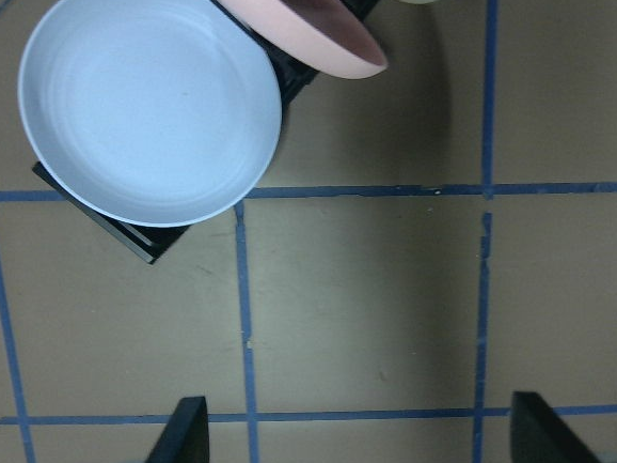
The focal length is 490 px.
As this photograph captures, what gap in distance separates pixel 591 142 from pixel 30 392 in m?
0.59

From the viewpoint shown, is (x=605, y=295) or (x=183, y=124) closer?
(x=183, y=124)

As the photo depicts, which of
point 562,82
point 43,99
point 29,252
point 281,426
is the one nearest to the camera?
point 43,99

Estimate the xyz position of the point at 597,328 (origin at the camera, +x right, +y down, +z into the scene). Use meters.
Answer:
(0.290, 0.098, 0.491)

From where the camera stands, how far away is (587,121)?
1.459ft

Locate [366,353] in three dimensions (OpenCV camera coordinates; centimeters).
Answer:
(5.8, 12.2, 49.4)

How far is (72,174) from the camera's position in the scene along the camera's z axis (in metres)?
0.42

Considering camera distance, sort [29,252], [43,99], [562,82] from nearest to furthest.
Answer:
1. [43,99]
2. [562,82]
3. [29,252]

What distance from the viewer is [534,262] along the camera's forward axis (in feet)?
1.56

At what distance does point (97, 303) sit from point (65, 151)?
14.9 cm

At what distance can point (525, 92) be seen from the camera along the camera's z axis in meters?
0.44

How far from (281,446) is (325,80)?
368 mm

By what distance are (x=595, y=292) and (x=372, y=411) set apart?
25.2cm

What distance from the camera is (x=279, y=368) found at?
497 mm

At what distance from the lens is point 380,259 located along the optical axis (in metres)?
0.47

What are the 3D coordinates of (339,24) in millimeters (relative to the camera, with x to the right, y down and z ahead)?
(26, -169, 400)

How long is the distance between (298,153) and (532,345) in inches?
11.91

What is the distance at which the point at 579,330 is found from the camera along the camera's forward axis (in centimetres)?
49.1

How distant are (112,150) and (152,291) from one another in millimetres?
137

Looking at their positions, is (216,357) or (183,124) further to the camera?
(216,357)

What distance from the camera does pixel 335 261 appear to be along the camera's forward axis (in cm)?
47.2

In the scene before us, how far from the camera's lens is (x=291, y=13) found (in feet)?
0.99

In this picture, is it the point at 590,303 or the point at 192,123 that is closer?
the point at 192,123
